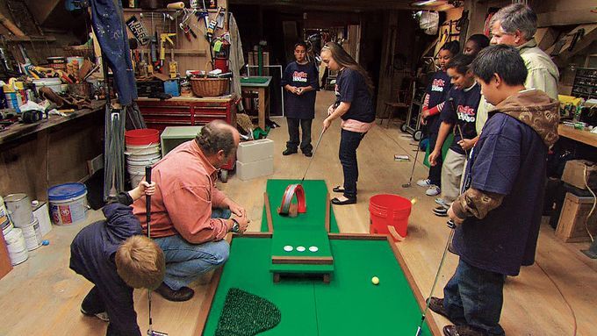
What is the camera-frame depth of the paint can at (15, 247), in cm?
258.0
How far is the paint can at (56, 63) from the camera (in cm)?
377.2
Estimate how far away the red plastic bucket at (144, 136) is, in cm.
358.2
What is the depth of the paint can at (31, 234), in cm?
275.2
